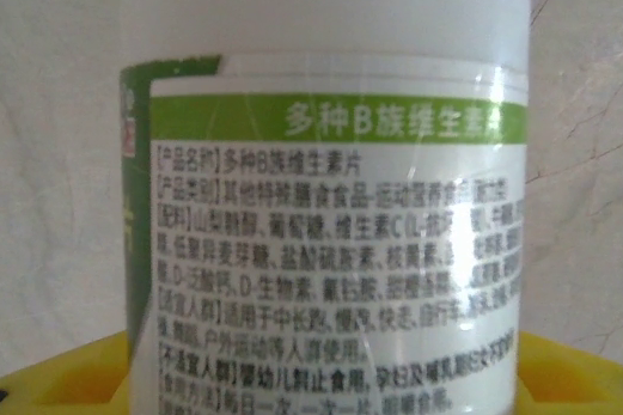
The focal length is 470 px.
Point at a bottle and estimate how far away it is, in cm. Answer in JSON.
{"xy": [324, 24], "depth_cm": 4.6}
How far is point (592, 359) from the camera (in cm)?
6.8
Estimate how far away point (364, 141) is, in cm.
4.6
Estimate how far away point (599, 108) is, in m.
0.118
